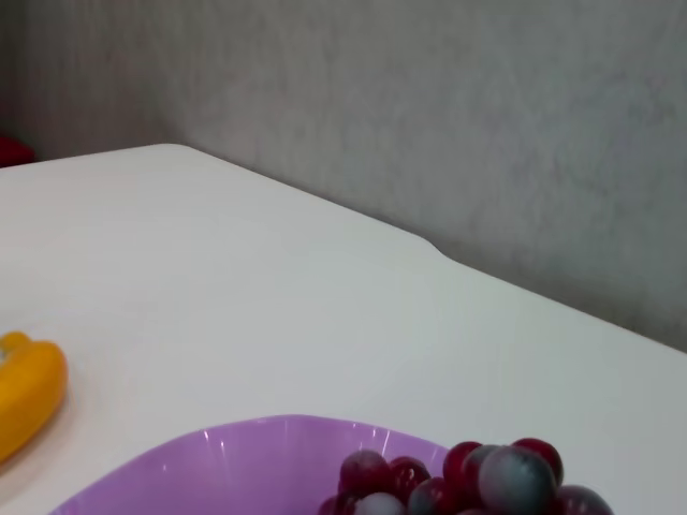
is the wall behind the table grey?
yes, it's grey
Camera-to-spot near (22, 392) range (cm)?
around 31.6 cm
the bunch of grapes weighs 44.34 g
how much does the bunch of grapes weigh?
44.34 g
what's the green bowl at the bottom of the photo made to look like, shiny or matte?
the bowl is actually purple, not green, and it looks shiny.
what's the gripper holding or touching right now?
the gripper isn't visible in the photo, so i can't see it holding or touching anything.
